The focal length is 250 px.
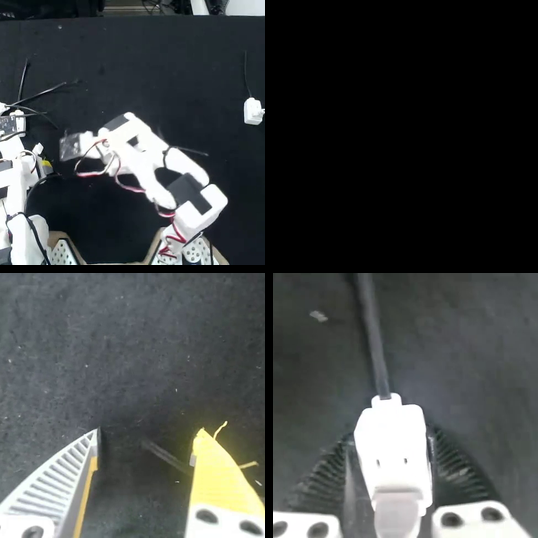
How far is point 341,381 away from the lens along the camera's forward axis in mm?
108

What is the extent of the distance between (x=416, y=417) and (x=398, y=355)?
2.7cm

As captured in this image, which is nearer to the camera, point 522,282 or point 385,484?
point 522,282

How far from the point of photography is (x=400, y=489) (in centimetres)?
11.3

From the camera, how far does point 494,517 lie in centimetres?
7.9

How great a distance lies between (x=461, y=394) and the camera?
0.109m

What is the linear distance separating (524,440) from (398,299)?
86 millimetres

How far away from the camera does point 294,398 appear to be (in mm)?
112

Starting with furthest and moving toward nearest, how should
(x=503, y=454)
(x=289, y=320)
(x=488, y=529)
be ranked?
(x=503, y=454) → (x=289, y=320) → (x=488, y=529)

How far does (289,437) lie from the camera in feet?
0.405

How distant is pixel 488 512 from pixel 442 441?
3.8cm

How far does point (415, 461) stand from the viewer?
106 millimetres

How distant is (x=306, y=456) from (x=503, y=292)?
11.5 cm

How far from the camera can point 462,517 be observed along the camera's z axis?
0.076 m

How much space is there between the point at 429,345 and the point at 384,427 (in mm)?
38

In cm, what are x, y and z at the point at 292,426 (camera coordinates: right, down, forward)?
(-5.4, 1.0, 12.0)

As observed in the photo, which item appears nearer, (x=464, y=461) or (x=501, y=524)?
(x=501, y=524)

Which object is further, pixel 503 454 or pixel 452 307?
pixel 503 454

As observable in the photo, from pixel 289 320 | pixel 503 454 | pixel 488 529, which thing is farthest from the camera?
pixel 503 454

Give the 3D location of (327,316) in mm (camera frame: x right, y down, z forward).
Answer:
(-30, -34, 95)

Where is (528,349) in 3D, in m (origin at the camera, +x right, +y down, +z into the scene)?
(0.048, -0.022, 0.098)

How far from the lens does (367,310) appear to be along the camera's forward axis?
0.302 ft

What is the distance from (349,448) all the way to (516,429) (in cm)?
7.6
